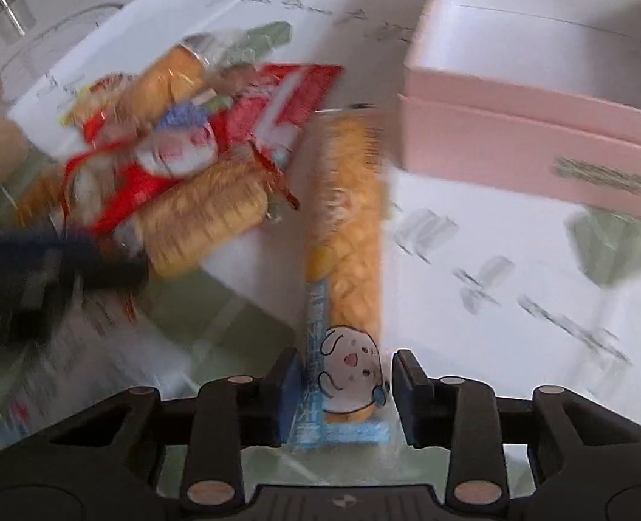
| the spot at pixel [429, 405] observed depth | 9.7 cm |
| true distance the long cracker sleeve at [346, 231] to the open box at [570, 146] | 11.2 cm |
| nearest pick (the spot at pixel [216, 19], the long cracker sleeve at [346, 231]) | the long cracker sleeve at [346, 231] |
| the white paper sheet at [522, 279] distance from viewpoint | 19.4 cm |
